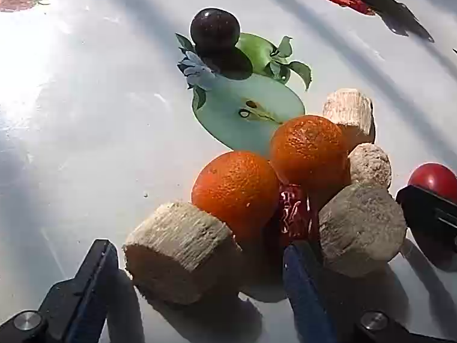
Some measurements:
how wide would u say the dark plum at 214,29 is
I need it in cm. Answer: 2.6 centimetres
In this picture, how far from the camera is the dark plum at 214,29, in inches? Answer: 7.2 inches
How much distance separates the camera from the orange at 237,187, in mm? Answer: 120 millimetres
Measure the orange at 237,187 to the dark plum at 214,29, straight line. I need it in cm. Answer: 9.7 centimetres
